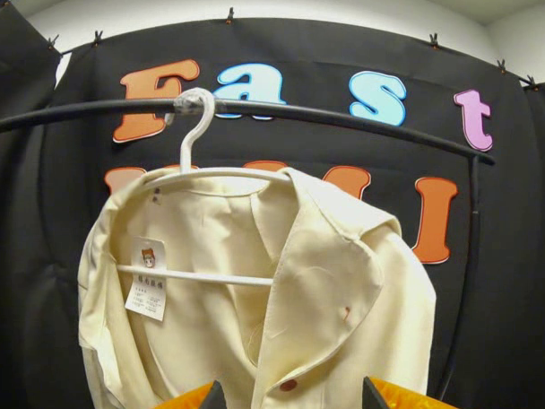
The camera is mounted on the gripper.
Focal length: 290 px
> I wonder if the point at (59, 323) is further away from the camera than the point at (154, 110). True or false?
True.
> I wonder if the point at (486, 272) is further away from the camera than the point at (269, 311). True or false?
True.
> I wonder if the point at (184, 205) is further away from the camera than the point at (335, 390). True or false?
True.
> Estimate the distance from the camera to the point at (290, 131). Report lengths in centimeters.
From the lens, the point at (290, 131) is about 85.0 cm away.
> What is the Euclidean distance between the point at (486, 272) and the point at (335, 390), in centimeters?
Measured point to point, the point at (486, 272) and the point at (335, 390) are 100.7 cm apart.
